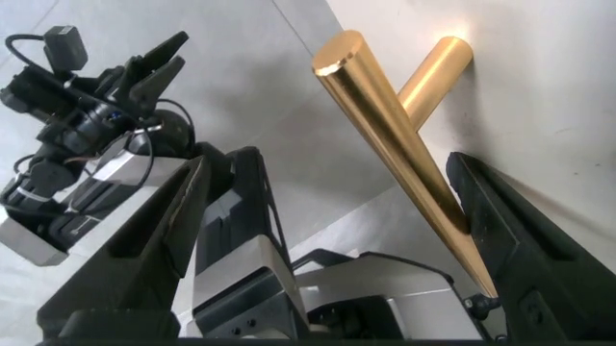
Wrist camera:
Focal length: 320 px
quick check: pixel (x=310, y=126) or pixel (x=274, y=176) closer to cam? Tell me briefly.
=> Pixel (x=310, y=126), by the look of it.
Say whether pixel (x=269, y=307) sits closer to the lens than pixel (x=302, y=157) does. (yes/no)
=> Yes.
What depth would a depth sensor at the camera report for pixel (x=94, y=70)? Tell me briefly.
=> The camera is 584 millimetres from pixel (x=94, y=70).
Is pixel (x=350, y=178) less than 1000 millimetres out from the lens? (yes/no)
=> Yes.
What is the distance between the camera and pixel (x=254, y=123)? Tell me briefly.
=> 710 millimetres from the camera.
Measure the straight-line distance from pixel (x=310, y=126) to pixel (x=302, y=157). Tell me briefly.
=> Looks like 99 millimetres.
